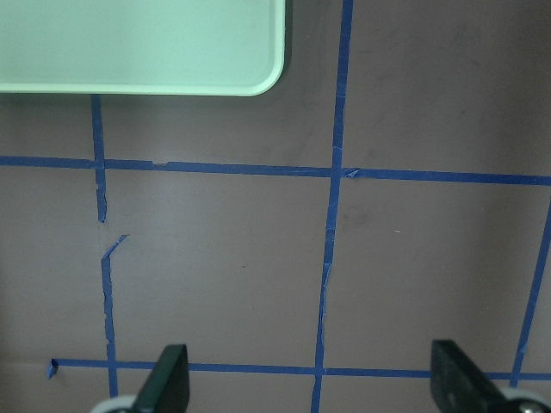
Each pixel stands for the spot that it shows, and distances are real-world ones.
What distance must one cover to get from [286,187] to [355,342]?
20.7 cm

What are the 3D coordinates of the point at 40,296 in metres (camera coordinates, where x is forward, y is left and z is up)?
(0.453, 0.269, -0.101)

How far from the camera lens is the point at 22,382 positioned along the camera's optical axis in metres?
0.483

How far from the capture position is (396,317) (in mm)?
466

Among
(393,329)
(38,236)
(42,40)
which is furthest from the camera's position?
(393,329)

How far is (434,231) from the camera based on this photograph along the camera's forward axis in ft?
1.438

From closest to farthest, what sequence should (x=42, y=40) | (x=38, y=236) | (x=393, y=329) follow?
(x=42, y=40) → (x=38, y=236) → (x=393, y=329)

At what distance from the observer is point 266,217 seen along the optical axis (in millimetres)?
431

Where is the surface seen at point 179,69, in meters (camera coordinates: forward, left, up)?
(0.388, 0.094, 0.135)

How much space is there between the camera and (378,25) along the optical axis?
38.2cm

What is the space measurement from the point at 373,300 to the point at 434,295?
0.070 meters

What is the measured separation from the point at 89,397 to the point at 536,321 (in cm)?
54.7

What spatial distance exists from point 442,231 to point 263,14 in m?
0.292

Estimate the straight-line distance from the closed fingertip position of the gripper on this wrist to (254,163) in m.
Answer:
0.278

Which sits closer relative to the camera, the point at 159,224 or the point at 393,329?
the point at 159,224

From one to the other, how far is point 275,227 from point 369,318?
0.157 metres

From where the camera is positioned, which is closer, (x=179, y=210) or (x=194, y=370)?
(x=179, y=210)

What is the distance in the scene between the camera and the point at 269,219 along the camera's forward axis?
1.419 feet

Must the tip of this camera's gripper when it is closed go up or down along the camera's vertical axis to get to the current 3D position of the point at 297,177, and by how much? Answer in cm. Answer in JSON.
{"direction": "up", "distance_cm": 9.0}

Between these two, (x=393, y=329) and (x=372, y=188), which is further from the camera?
(x=393, y=329)

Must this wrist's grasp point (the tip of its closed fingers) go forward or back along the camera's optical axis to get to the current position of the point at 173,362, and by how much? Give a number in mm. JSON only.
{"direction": "back", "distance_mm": 30}

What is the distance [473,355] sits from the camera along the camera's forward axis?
0.481m

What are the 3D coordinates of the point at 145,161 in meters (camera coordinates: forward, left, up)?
(0.414, 0.136, 0.048)

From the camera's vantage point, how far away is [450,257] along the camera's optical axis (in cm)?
44.7

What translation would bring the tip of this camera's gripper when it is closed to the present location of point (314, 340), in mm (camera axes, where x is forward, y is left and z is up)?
(312, -33, -99)

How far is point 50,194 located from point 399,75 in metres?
0.380

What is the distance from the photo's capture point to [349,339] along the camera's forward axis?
473 mm
